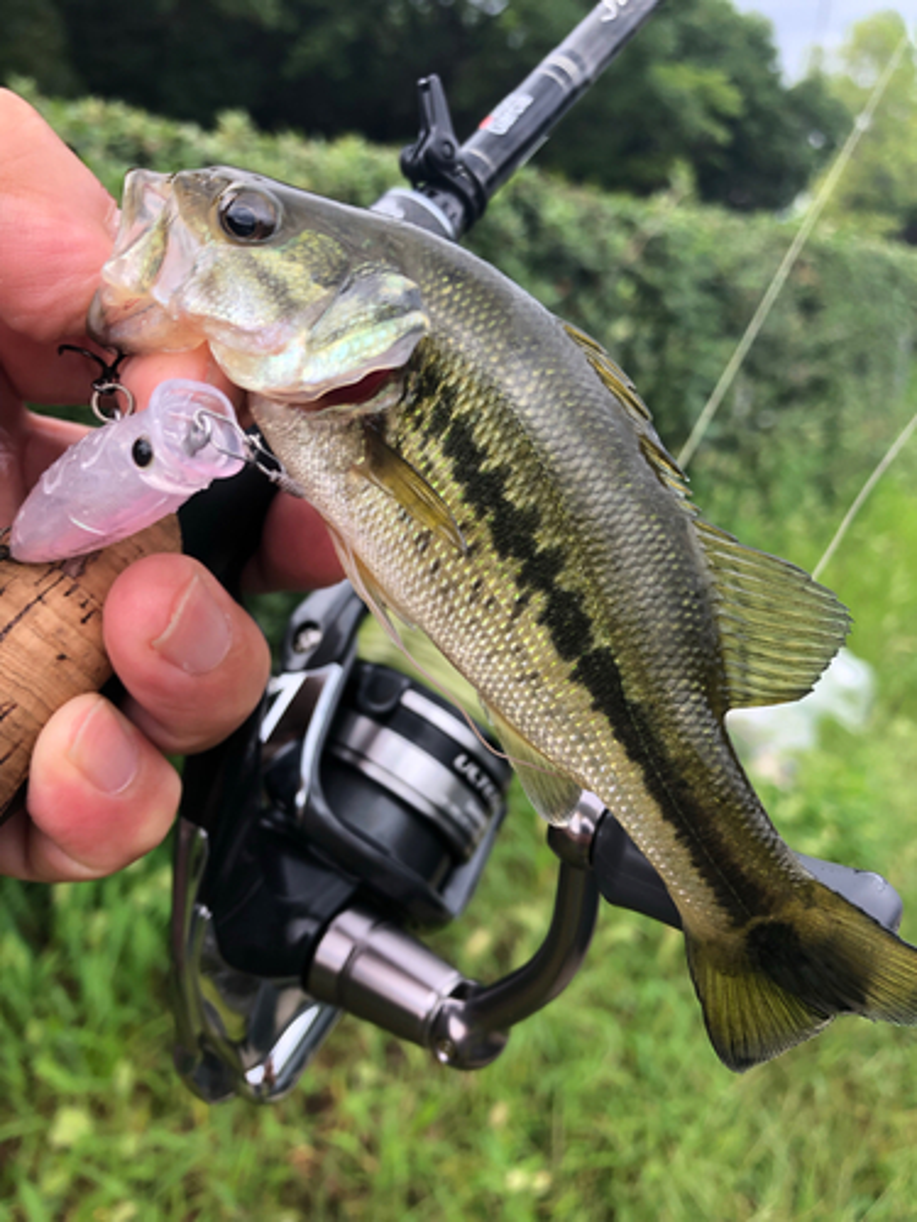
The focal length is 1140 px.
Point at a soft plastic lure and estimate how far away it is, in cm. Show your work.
Pixel: (130, 472)
Edge pixels: (11, 548), (233, 411)
Size in pixels = sqrt((233 - 11)**2 + (548 - 411)**2) = 261 px
Real size ~ 3.6 cm
Depth = focal length * real size / size in pixels = 1140 * 3.6 / 261 = 15.7 cm
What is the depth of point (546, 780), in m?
0.170
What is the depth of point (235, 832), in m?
0.219
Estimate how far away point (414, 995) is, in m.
0.218
